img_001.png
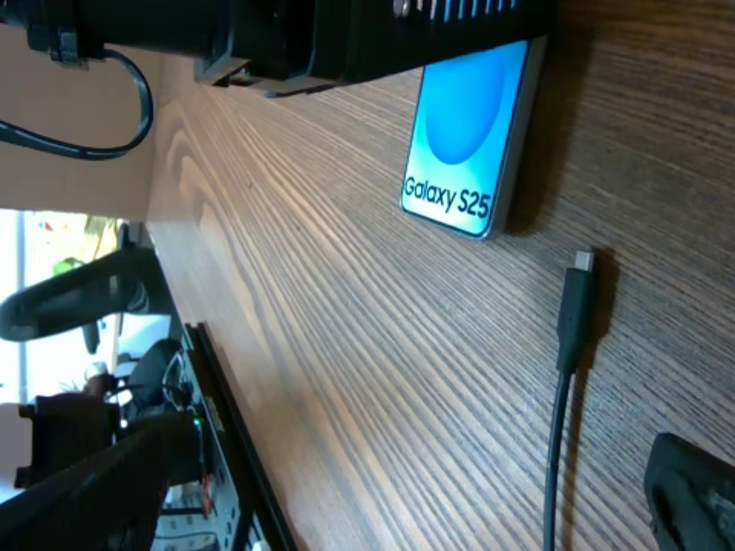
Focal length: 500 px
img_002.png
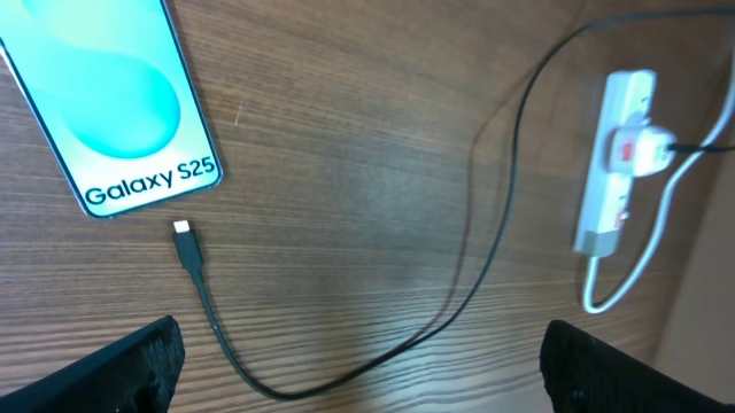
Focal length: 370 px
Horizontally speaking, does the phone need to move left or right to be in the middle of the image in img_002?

Right.

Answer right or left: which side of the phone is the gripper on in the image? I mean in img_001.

Left.

